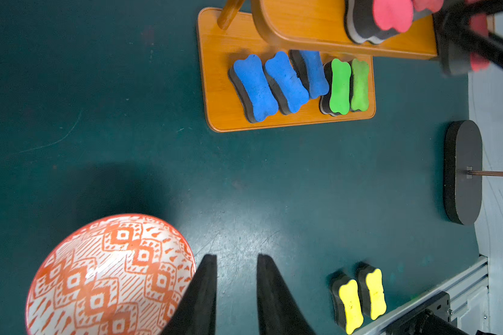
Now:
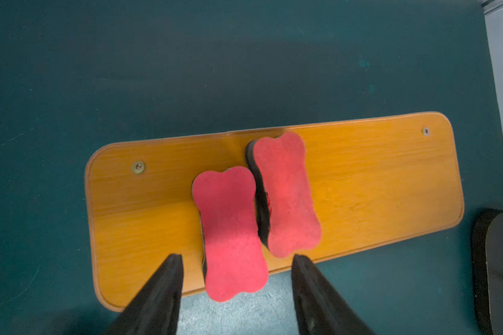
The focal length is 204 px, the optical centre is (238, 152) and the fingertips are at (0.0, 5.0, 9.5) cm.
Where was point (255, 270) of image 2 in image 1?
[405, 11]
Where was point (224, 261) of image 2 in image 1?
out of view
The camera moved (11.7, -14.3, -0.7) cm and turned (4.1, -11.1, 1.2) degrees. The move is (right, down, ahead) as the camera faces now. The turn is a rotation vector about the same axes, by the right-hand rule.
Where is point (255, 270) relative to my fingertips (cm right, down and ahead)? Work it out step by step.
Match in image 1: (405, 11)
Lens distortion: small
Corrected for the turn = (405, 11) rotated by (-4.1, 11.1, -1.2) degrees = (469, 2)
Parallax in y = 2 − 270 = -268 px
Pixels from centre = 2 − 152 = -150 px
Depth = (focal length × move down − pixels from centre × move ahead) ÷ parallax = (204 × (-14.3) − (-150) × (-0.7)) ÷ (-268) = (-2917.2 − 105) ÷ (-268) = -3022.2 ÷ (-268) = 11.3 cm
Right of the camera ≈ 1.0 cm
Down from the camera ≈ 6.2 cm
From the fingertips = (right, down, depth) − fingertips = (1.0, 6.2, 11.3) − (0.0, 5.0, 9.5) = (1.0, 1.2, 1.8) cm
Between the fingers? no
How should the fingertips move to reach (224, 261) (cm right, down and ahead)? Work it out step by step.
Match in image 1: out of view, so can't triangulate
Depth ≈ 11.7 cm
Right of the camera ≈ -0.8 cm
Down from the camera ≈ 5.9 cm
From the fingertips = (right, down, depth) − fingertips = (-0.8, 5.9, 11.7) − (0.0, 5.0, 9.5) = (-0.8, 0.9, 2.2) cm
Between the fingers? no
